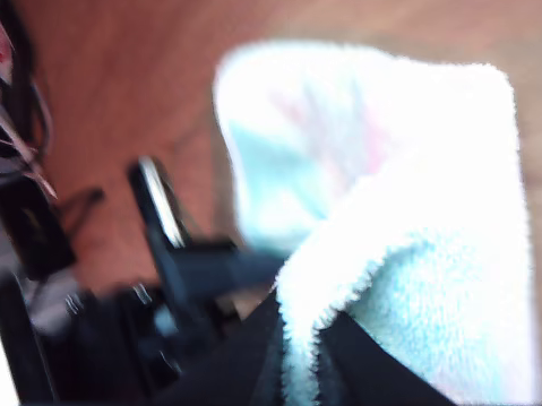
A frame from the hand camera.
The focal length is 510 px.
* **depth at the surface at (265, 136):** 0.236 m.
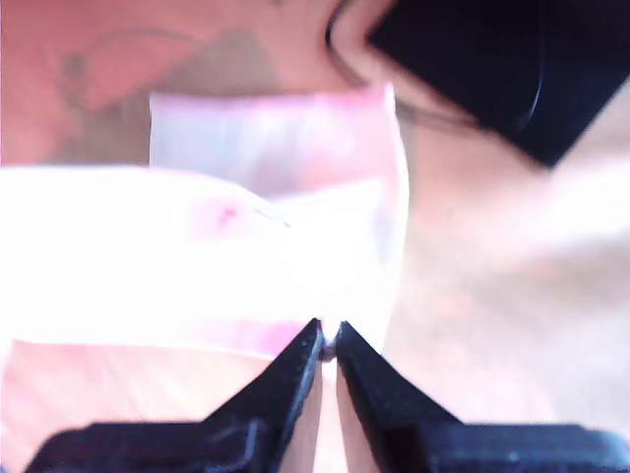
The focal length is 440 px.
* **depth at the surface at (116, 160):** 0.375 m.
